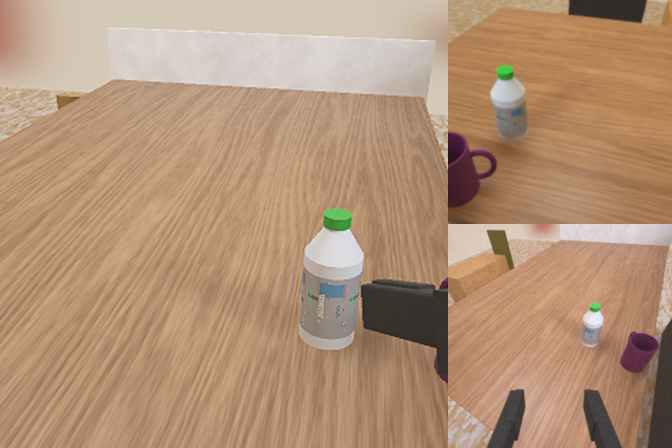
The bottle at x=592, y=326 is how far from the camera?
About 18.5 inches.
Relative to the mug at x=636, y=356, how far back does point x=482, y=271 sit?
About 60.0 inches.
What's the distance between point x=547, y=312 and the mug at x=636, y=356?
About 17.0 inches.
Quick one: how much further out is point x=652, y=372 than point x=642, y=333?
About 39.0 inches.
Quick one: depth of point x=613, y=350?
About 20.7 inches.
